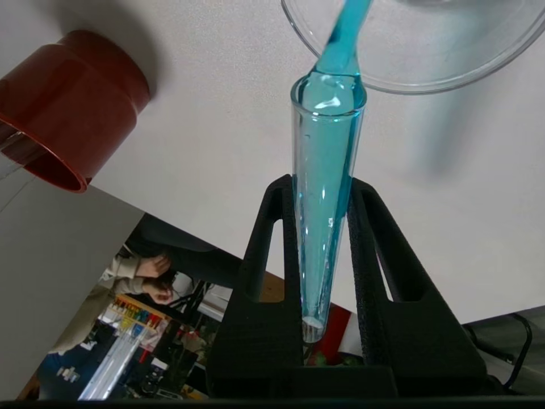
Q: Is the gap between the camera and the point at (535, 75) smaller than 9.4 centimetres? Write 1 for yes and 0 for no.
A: 0
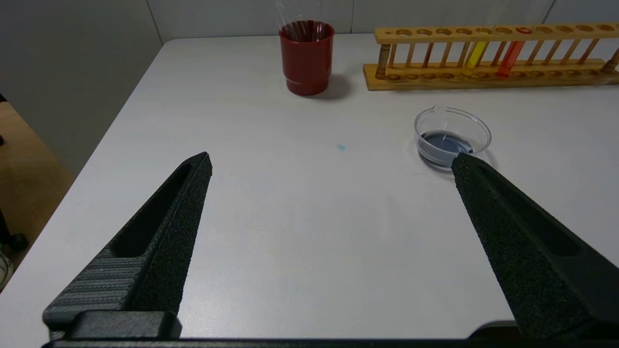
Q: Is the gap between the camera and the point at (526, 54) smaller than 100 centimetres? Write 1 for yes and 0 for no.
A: 1
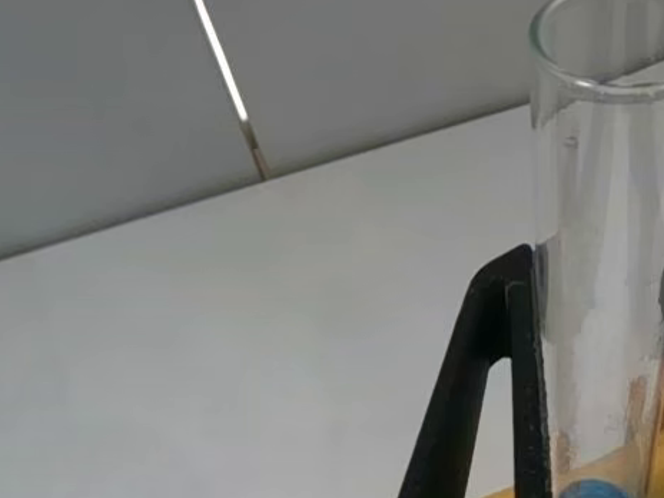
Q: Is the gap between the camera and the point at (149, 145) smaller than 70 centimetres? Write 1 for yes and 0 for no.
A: 1
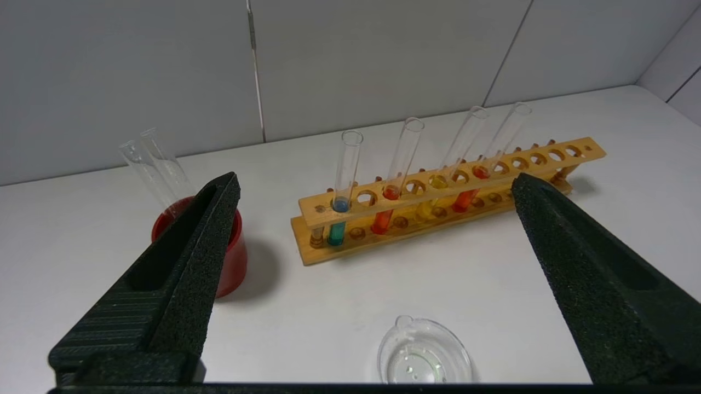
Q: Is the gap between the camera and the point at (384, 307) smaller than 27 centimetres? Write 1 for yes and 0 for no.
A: 0
